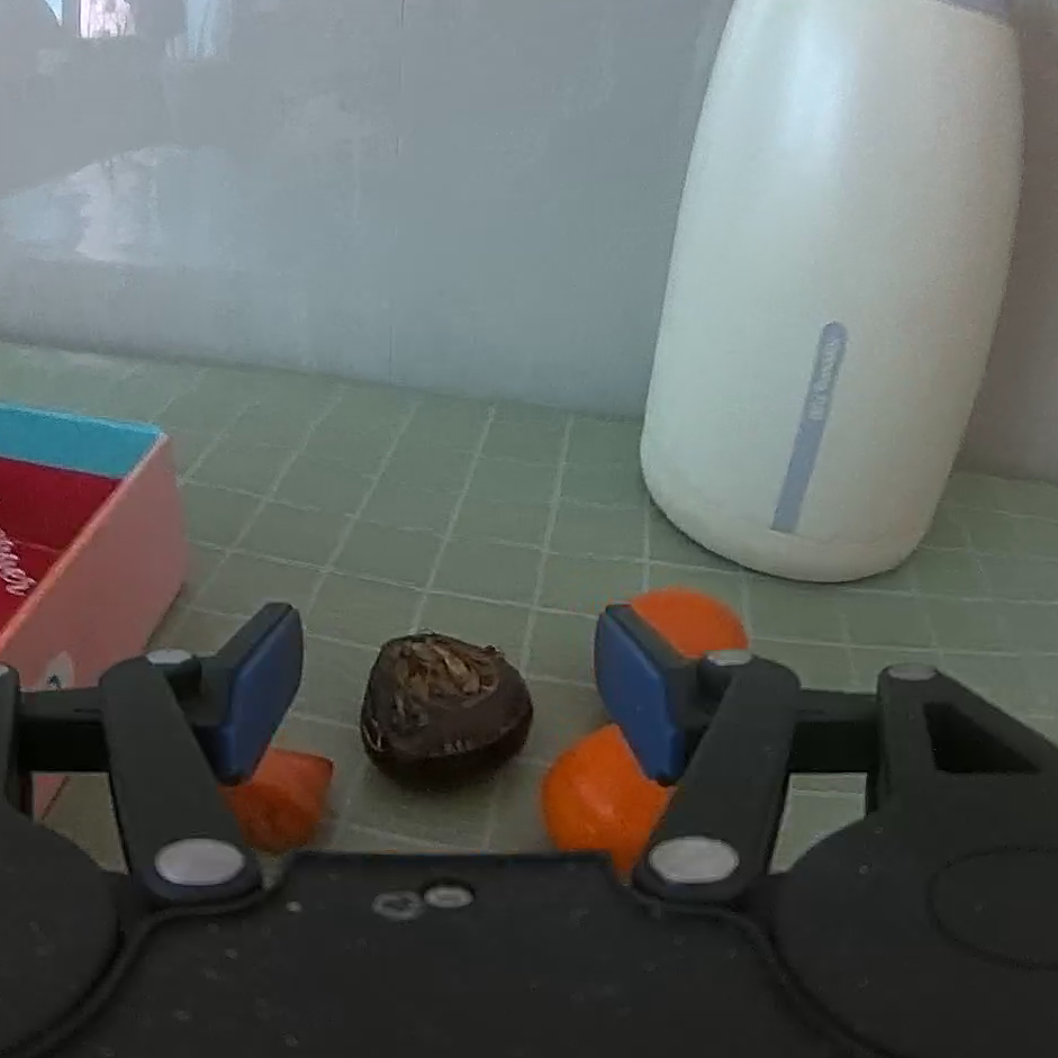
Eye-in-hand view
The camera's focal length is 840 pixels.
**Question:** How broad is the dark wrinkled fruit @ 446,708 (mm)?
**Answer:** Probably around 43 mm.

